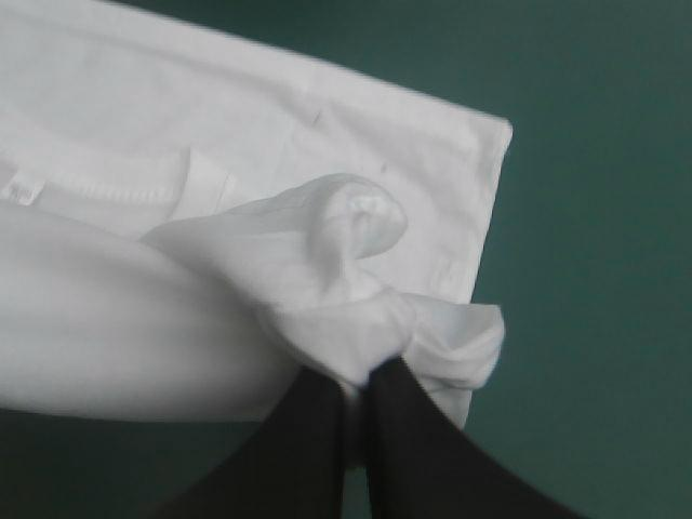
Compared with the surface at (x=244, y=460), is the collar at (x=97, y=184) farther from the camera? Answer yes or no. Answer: Yes
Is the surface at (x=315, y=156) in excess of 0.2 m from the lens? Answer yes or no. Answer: Yes
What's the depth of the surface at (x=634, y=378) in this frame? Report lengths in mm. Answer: Roughly 301 mm
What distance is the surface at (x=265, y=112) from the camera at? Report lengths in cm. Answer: Roughly 31.3 cm
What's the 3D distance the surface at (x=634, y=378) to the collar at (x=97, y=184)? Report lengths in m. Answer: Roughly 0.312 m
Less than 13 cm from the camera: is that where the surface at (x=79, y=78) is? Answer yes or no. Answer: No
